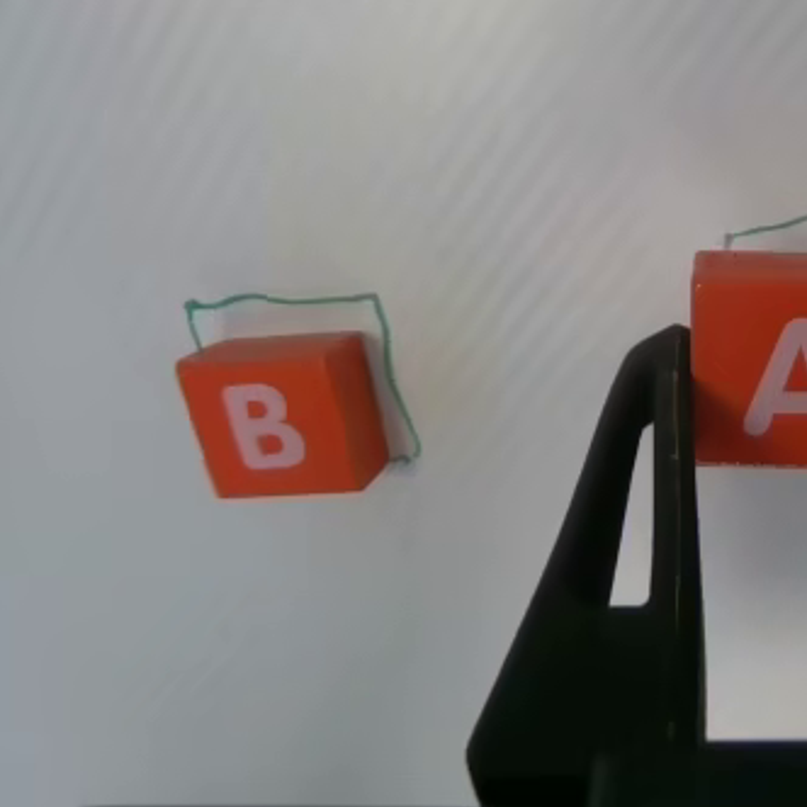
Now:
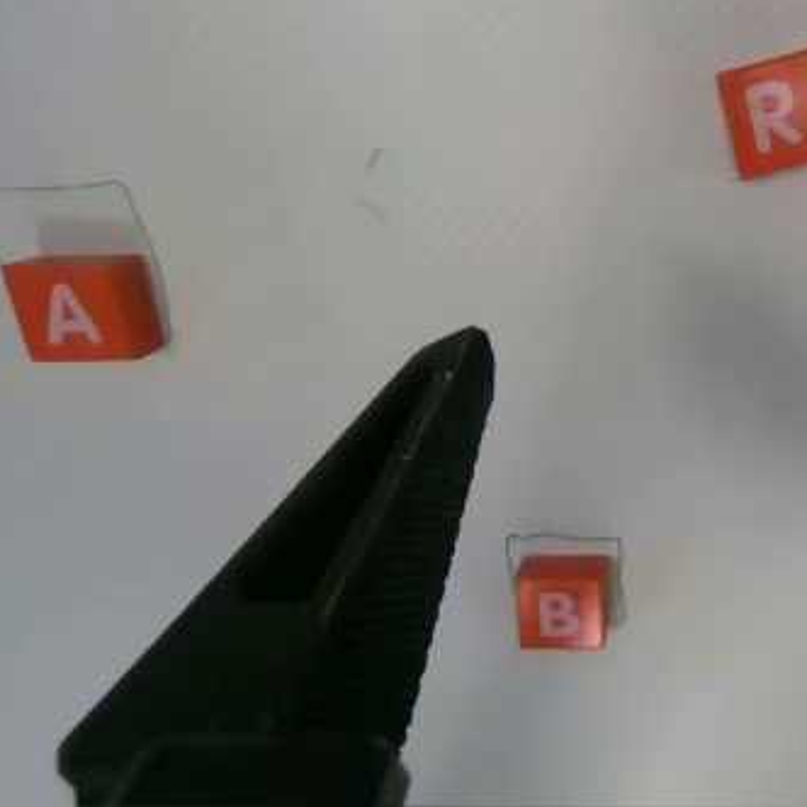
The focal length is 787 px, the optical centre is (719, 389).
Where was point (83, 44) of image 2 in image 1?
out of view
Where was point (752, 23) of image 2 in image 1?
out of view
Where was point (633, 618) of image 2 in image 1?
[429, 448]
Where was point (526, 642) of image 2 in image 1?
[225, 485]
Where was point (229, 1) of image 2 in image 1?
out of view
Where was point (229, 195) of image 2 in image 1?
out of view
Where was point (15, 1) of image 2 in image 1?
out of view
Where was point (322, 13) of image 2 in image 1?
out of view
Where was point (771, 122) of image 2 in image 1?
out of view
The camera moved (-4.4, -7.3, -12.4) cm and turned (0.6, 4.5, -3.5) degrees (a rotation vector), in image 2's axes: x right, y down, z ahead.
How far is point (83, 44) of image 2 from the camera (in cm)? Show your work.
Same point in image 1: out of view, so can't triangulate
Depth ≈ 21.5 cm
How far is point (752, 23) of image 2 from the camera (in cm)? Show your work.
Same point in image 1: out of view, so can't triangulate
Depth ≈ 21.9 cm
